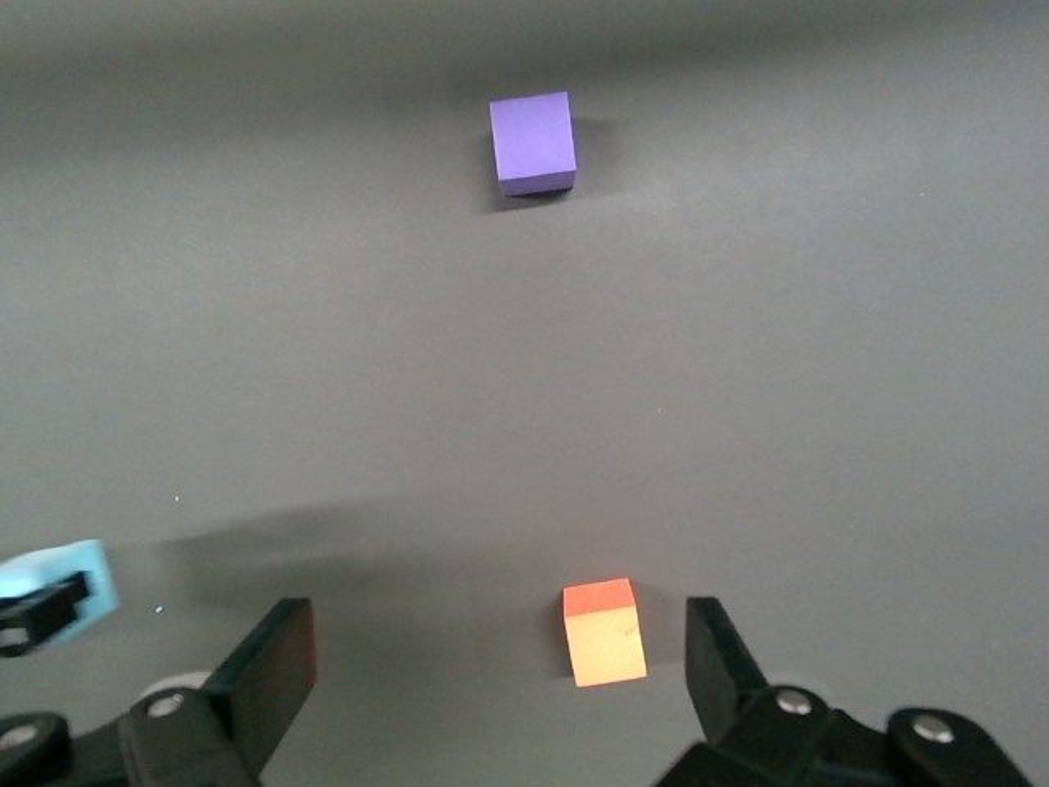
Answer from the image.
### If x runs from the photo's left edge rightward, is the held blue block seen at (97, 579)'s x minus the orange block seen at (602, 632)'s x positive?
No.

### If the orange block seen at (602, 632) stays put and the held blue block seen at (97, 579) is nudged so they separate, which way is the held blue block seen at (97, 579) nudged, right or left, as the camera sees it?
Left.

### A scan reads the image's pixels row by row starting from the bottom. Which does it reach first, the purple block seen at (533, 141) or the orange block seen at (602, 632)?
The orange block.

